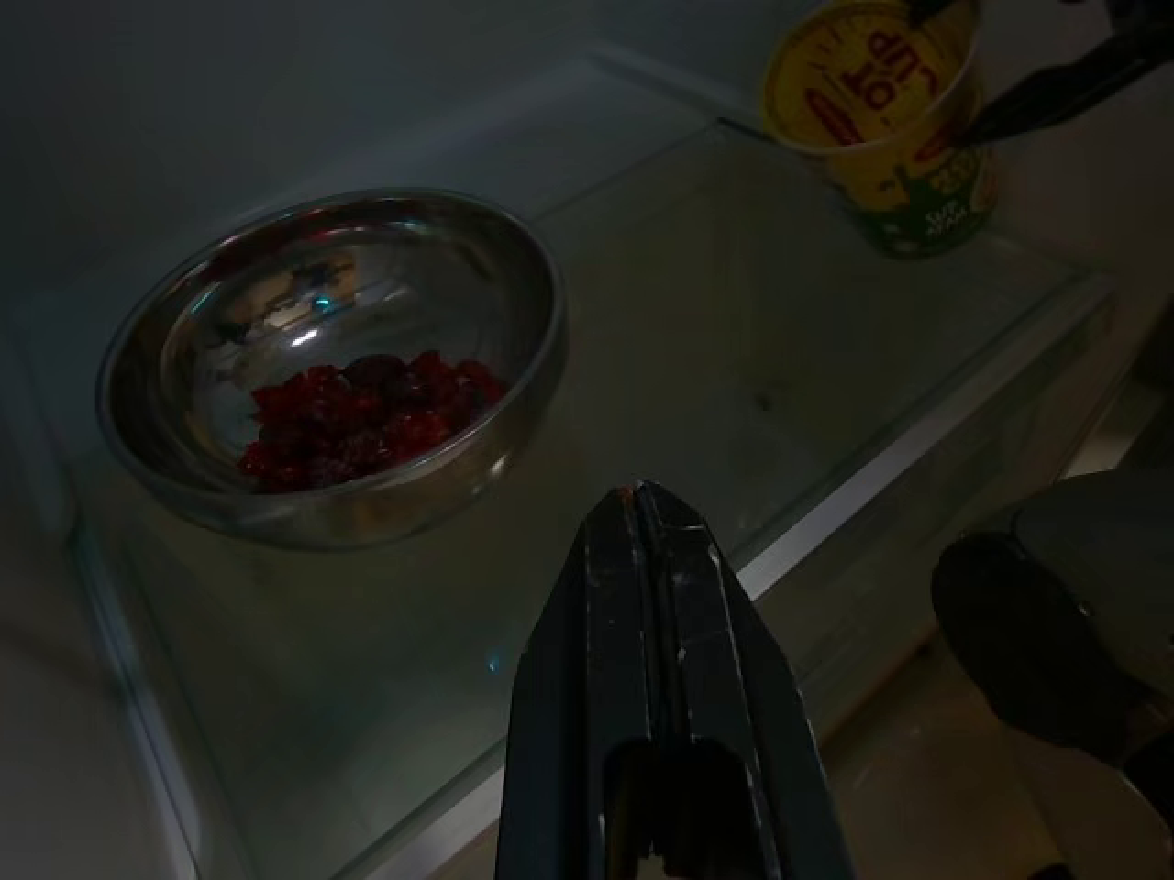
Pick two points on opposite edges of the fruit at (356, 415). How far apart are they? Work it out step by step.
Actual span ~ 10.2 cm
Edges: (246, 448), (492, 376)
Apparent span = sqrt((492 - 246)**2 + (448 - 376)**2) = 256 px
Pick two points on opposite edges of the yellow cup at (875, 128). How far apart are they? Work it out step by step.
Actual span ~ 7.9 cm
Edges: (778, 139), (973, 118)
Apparent span = sqrt((973 - 778)**2 + (139 - 118)**2) = 196 px
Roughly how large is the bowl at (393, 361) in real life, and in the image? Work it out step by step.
Actual span ~ 16.3 cm
Edges: (100, 420), (564, 328)
Apparent span = sqrt((564 - 100)**2 + (420 - 328)**2) = 473 px
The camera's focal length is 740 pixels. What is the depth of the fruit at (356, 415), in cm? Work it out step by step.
Distance from the camera = focal length * actual span / apparent span = 740 * 10.2 / 256 = 29.5 cm
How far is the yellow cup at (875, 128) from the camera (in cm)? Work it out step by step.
Distance from the camera = focal length * actual span / apparent span = 740 * 7.9 / 196 = 29.8 cm
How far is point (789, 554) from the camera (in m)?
0.28
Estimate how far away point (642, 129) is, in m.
0.49
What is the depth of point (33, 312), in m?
0.40
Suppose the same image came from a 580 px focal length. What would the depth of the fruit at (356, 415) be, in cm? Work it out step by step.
Distance from the camera = focal length * actual span / apparent span = 580 * 10.2 / 256 = 23.1 cm
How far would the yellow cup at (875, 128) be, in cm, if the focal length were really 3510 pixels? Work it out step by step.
Distance from the camera = focal length * actual span / apparent span = 3510 * 7.9 / 196 = 141.5 cm
